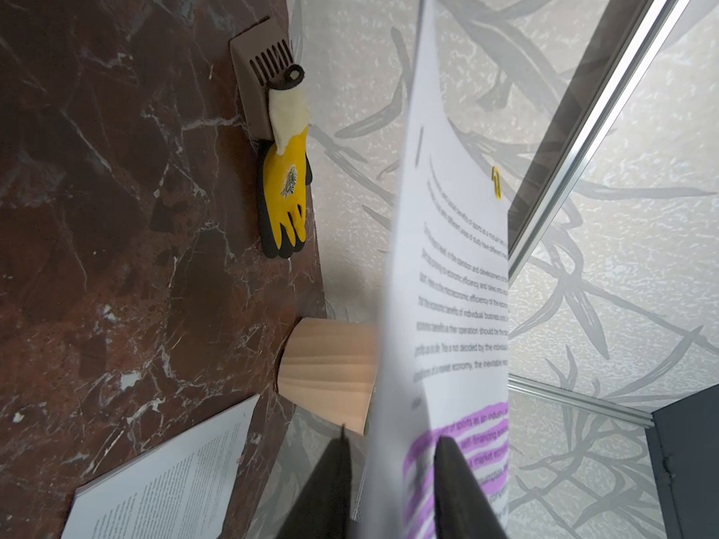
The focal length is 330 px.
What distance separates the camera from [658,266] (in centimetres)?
51.6

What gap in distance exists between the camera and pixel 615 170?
429mm

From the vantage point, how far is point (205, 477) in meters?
0.465

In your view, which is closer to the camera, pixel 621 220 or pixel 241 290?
pixel 241 290

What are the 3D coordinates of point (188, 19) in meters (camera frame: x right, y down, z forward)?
(-0.131, -0.182, 0.268)

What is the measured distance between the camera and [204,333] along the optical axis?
1.264 feet

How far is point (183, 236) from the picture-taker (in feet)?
1.042

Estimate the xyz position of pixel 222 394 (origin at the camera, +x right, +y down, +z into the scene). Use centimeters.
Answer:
(-18.0, 15.6, 45.8)

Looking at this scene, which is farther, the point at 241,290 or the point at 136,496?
the point at 241,290

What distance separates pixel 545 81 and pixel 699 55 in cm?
15.1

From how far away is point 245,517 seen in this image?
2.144 feet

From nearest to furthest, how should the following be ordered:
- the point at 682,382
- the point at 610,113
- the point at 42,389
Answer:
the point at 42,389 → the point at 610,113 → the point at 682,382

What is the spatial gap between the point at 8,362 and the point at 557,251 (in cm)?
66.7

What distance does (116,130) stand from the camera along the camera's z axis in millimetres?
235

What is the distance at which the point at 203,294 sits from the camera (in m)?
0.366

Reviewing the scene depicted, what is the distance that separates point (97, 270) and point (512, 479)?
93.3 centimetres

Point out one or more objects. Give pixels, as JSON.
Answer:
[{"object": "small yellow bent-wire paperclip", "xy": [497, 181]}]

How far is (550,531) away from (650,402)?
0.417 metres
